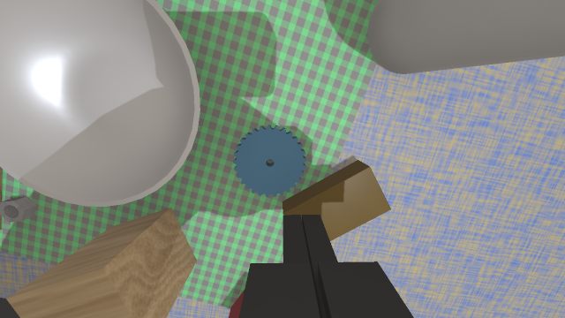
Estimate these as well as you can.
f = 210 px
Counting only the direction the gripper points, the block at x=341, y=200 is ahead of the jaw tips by 0.026 metres.
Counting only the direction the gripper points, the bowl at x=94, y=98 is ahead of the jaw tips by 0.039 metres.
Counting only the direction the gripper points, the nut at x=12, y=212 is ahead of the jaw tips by 0.037 metres.
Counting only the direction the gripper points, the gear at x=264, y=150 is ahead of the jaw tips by 0.035 metres.
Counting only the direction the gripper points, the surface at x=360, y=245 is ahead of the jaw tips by 0.049 metres.
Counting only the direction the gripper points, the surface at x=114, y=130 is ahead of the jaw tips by 0.039 metres.
